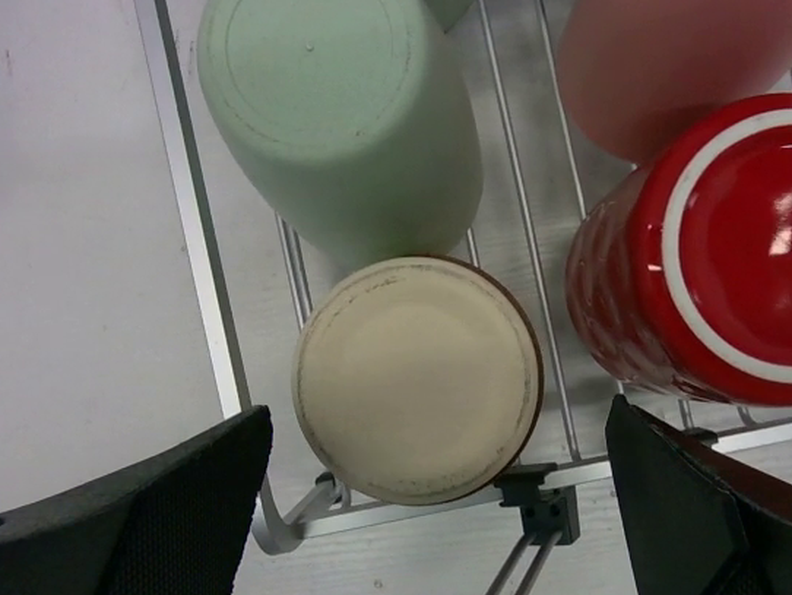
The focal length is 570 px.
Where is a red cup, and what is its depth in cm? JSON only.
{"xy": [750, 271], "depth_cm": 14.4}
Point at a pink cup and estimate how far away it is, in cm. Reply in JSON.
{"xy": [646, 66], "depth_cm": 17.0}
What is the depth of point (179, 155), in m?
0.178
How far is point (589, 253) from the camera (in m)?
0.193
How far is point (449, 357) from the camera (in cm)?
14.3
